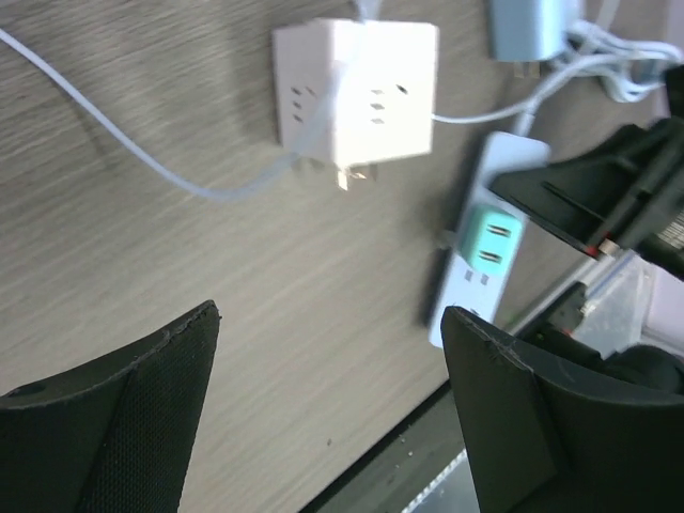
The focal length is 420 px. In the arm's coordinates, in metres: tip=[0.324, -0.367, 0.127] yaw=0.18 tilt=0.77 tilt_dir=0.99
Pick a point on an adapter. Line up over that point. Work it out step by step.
Adapter: pixel (358, 90)
Spot straight below the gripper: (226, 236)
Gap right in the image: about 0.043 m
Gap up in the image: about 0.074 m
Image right, in the arm's axes = (cos(yaw), sin(yaw)) = (cos(0.18), sin(0.18)) = (0.984, 0.179)
Image up, in the arm's axes = (-sin(yaw), cos(yaw)) = (-0.179, 0.984)
Move = gap right * image right + gap up * image up = 0.043 * (0.984, 0.179) + 0.074 * (-0.179, 0.984) = (0.029, 0.081) m
Goal = tip + move = (0.324, -0.367) + (0.029, 0.081) = (0.353, -0.286) m
Length of the move = sqrt(0.029^2 + 0.081^2) = 0.086 m
Lined up before the move (within 0.02 m)? 0.086 >= 0.02, so no
